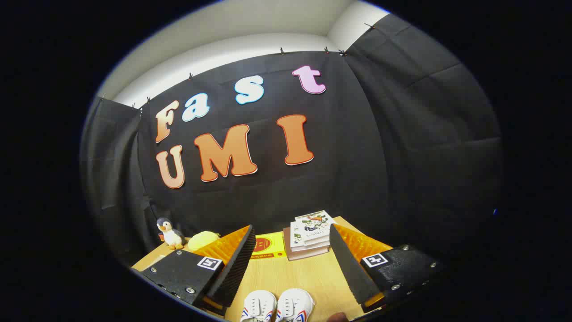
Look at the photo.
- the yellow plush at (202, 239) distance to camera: 48.7 centimetres
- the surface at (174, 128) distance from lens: 77.1 centimetres
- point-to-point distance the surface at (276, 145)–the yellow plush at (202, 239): 68.0 centimetres
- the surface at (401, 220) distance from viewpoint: 73.6 centimetres
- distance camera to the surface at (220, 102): 79.4 centimetres
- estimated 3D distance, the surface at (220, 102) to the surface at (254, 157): 48.9 centimetres
